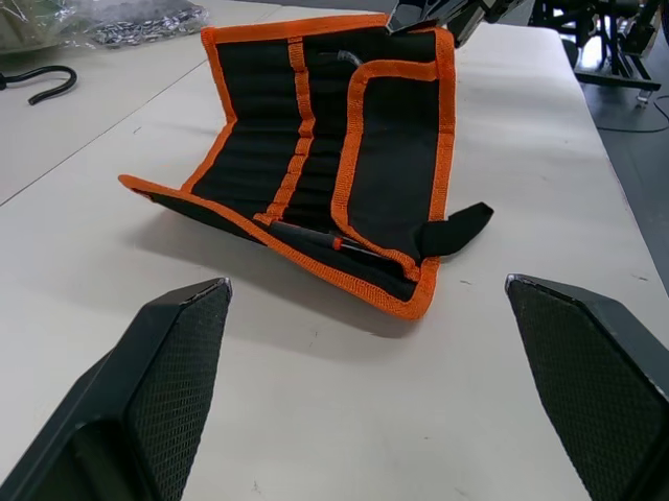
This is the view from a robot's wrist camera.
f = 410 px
**Question:** how wide the short black strap near <442, 237> is?
**Answer:** 1.9 cm

**Question:** Estimate the real-world distance between the short black strap near <442, 237> and the orange inner strip near <207, 41>.
A: 36.8 cm B: 19.9 cm C: 10.7 cm D: 5.8 cm
**Answer:** B

**Question:** What is the depth value of the orange inner strip near <207, 41>?
A: 27.0 cm B: 14.6 cm C: 8.0 cm
**Answer:** A

